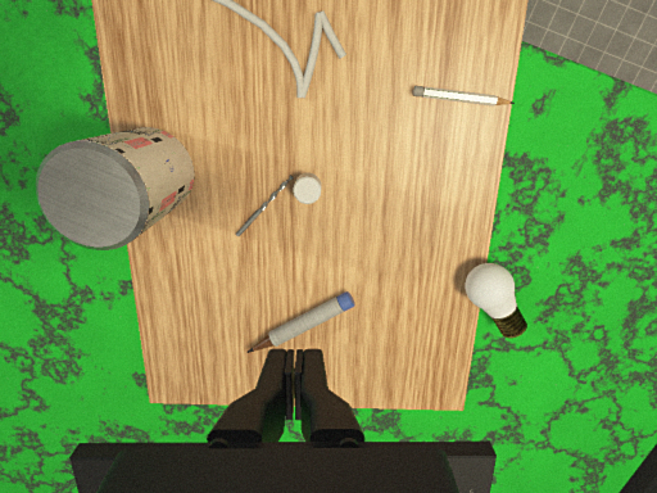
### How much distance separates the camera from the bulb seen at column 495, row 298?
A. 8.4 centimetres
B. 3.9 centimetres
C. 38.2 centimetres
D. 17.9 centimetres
C.

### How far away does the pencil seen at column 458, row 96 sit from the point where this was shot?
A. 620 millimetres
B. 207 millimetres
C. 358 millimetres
C.

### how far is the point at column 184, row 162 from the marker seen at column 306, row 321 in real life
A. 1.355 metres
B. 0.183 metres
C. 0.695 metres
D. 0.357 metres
B.

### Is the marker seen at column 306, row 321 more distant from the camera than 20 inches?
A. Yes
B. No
B.

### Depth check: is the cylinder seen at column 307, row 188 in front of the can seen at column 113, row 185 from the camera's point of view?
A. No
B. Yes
A.

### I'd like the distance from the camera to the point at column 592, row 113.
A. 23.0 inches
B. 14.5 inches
B.

